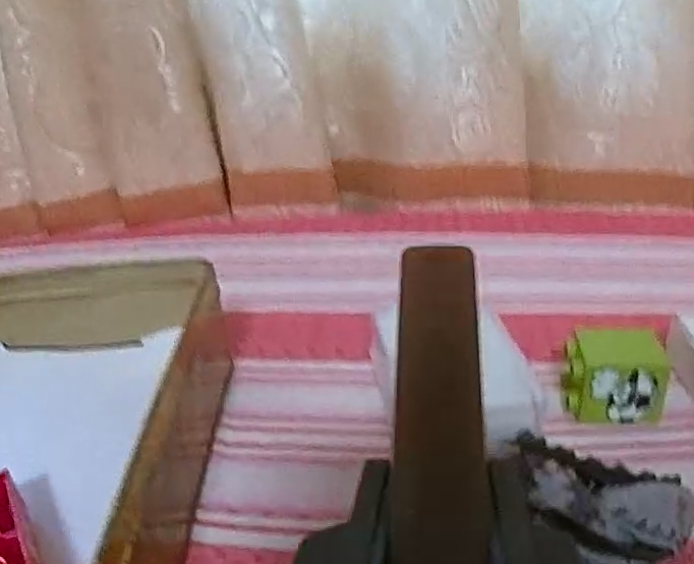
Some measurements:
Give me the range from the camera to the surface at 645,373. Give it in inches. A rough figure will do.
9 in
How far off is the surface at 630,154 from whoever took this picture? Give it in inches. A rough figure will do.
19 in
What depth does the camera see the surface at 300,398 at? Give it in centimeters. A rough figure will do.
28 cm
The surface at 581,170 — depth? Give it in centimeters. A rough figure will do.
49 cm
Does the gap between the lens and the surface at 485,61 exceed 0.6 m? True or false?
false
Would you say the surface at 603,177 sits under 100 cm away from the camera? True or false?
true
